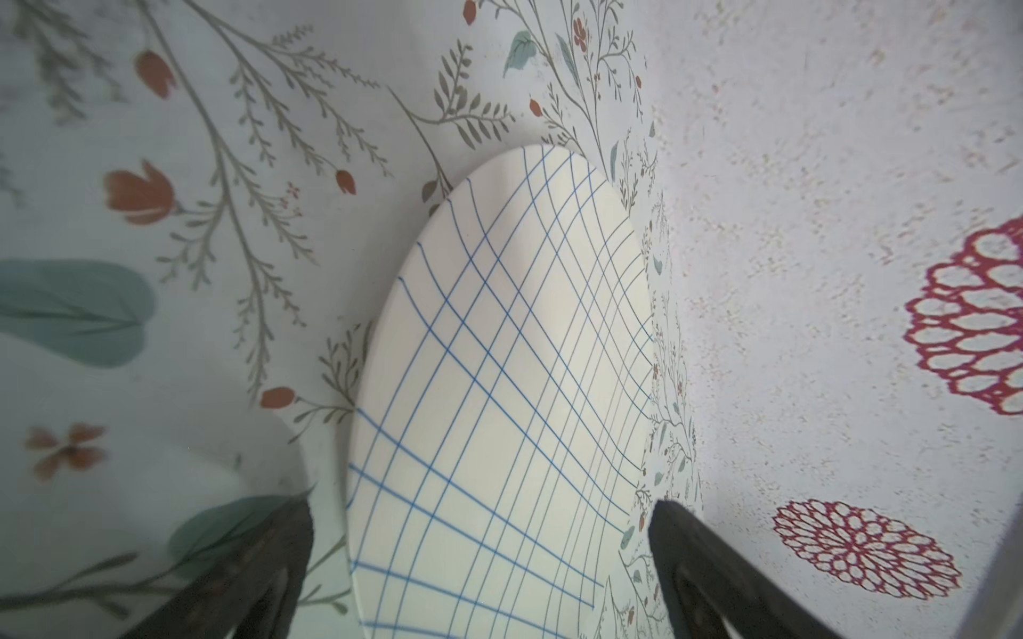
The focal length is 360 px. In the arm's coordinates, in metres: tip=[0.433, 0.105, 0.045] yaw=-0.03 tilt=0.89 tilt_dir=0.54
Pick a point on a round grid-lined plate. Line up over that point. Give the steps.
Round grid-lined plate: at (502, 424)
Where the gripper would land: (387, 473)
Error right in the picture ≈ 0.060 m
Error up in the picture ≈ 0.002 m
Picture right, in the arm's axes = (cos(yaw), sin(yaw)) = (cos(-0.03), sin(-0.03)) = (1.000, -0.030)
Picture up, in the arm's axes = (-sin(yaw), cos(yaw)) = (0.030, 1.000)
Move = error right × picture right + error up × picture up = 0.060 × (1.000, -0.030) + 0.002 × (0.030, 1.000) = (0.060, 0.000) m
Target = tip + move = (0.433, 0.105) + (0.060, 0.000) = (0.493, 0.105) m
Distance to move = √(0.060² + 0.000²) = 0.060 m
Already lined up (within 0.02 m)? 0.060 ≥ 0.02, so no
